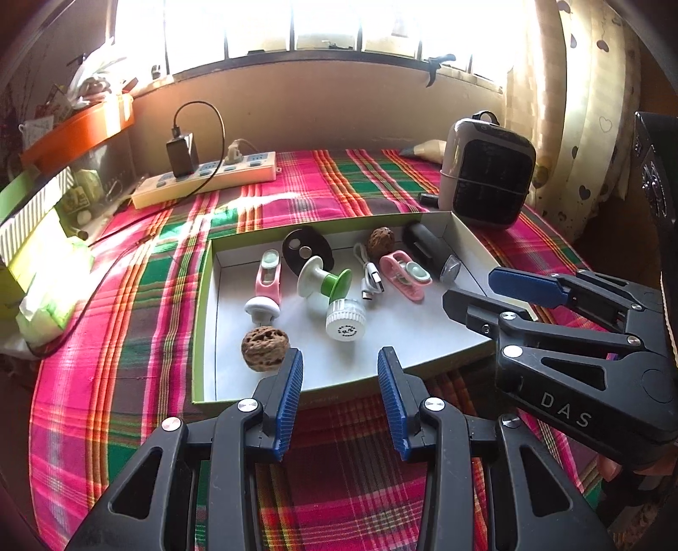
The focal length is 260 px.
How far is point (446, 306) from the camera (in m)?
0.138
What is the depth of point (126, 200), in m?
0.354
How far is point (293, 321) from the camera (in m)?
0.191
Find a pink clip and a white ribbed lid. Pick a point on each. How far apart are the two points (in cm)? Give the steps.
Pink clip: at (406, 274), depth ≈ 20.4 cm
White ribbed lid: at (344, 324), depth ≈ 16.7 cm
Gap across the image ≈ 6.1 cm
Depth gap = 20.4 − 16.7 = 3.7 cm
Straight-line distance = √(gap across the image² + depth gap²) = √(6.1² + 3.7²) = 7.1 cm
